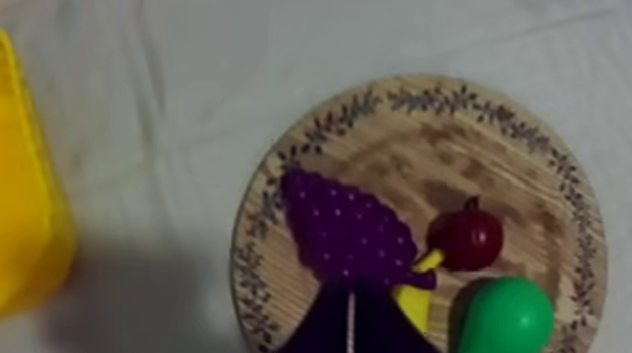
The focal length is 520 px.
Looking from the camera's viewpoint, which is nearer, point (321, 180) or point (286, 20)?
point (321, 180)

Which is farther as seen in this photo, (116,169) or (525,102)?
(525,102)

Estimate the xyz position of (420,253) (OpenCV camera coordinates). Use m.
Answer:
(0.086, 0.063, 0.420)

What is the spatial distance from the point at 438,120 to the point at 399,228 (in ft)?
0.381

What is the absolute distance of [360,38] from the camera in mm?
462

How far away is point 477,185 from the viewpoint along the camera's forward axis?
1.428ft

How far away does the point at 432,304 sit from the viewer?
0.410 metres

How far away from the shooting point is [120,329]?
39.1cm

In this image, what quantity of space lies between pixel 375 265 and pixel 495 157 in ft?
0.517

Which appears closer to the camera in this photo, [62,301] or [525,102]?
[62,301]

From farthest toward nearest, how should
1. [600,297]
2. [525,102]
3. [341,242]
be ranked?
[525,102]
[600,297]
[341,242]

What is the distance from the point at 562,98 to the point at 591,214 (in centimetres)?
11.8

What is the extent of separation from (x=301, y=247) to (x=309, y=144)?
85 millimetres

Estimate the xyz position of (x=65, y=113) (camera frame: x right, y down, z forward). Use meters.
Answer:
(-0.228, -0.057, 0.429)

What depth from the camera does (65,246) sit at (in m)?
0.348

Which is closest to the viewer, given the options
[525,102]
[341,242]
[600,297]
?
[341,242]

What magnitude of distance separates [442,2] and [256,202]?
0.263 metres

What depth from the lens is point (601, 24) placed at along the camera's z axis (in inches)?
19.21

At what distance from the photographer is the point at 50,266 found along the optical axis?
322mm

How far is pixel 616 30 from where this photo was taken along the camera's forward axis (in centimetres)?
48.8

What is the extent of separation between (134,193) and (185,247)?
6.4 centimetres

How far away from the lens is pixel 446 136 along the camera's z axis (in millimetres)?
440

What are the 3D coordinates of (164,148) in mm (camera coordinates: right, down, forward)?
(-129, -24, 428)
